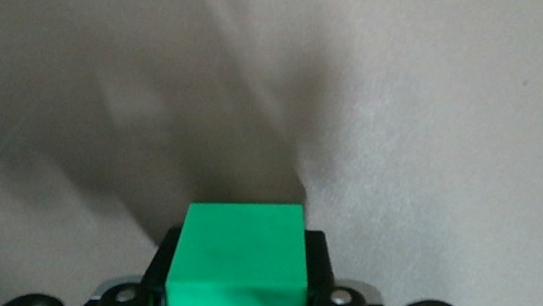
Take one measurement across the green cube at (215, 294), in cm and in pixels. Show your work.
Physical size ~ 3.3 cm
Opposite edges: (166, 294), (306, 294)
Apparent size = 306 - 166 = 140 px
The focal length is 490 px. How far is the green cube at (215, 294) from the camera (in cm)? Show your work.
Depth = focal length * physical size / apparent size = 490 * 3.3 / 140 = 11.6 cm
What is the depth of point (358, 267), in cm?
16.9
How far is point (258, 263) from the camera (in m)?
0.125
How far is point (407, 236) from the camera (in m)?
0.167
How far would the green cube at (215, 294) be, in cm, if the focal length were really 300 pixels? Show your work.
Depth = focal length * physical size / apparent size = 300 * 3.3 / 140 = 7.1 cm
